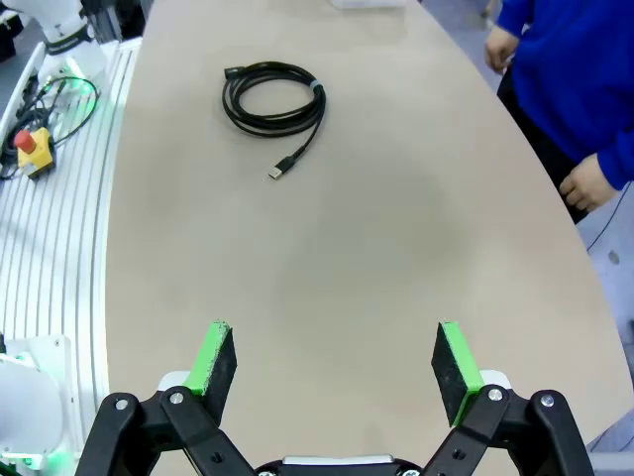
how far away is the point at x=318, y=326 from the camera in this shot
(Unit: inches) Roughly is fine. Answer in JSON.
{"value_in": 14}
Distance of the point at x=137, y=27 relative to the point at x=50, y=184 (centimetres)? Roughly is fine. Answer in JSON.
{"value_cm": 187}
